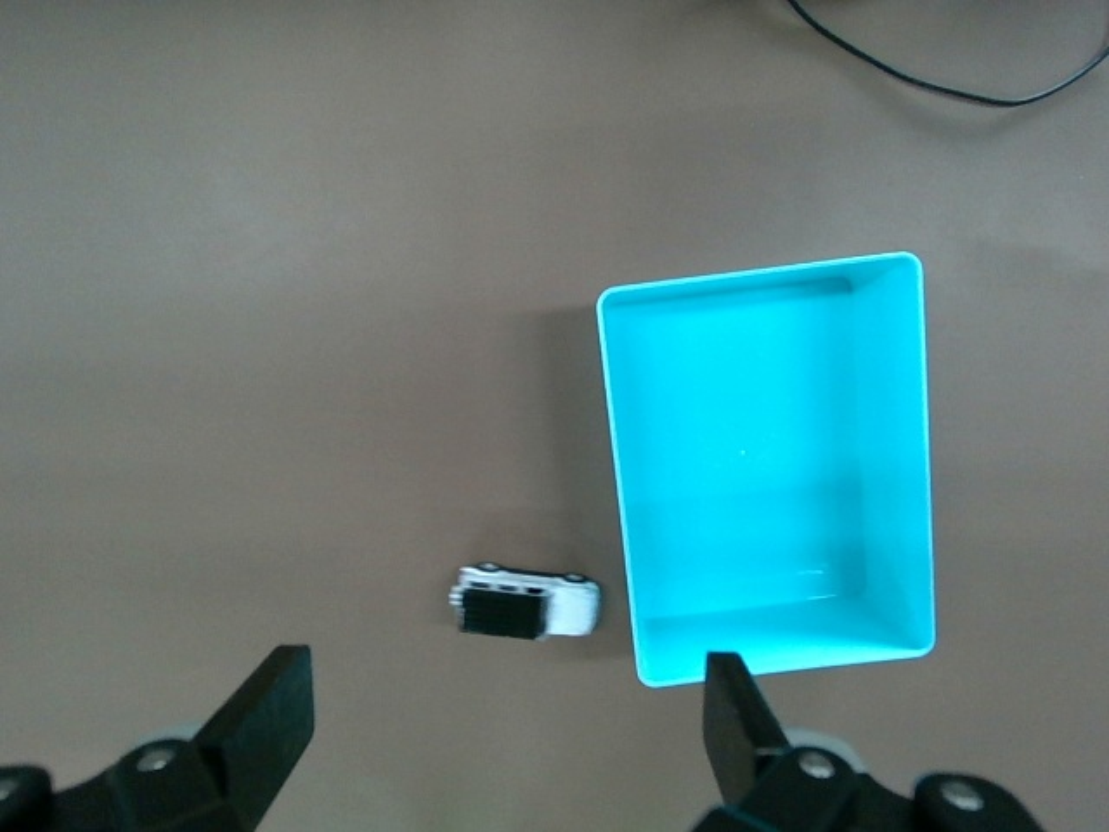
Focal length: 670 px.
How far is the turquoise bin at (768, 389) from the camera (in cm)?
55.0
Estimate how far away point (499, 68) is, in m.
0.564
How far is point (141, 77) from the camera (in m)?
0.566
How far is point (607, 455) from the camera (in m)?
0.615
